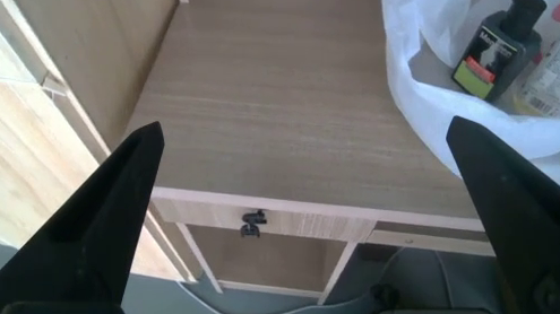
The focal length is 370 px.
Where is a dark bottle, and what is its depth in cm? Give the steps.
Position in the image: (501, 50)
Edge pixels: (479, 29), (529, 60)
Apparent size = sqrt((529 - 479)^2 + (60 - 29)^2) = 59 px
Physical size: about 6.2 cm
Distance = focal length * physical size / apparent size = 370 * 6.2 / 59 = 38.9 cm
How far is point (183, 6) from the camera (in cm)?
57.4
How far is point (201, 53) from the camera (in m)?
0.516
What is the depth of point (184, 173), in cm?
41.0
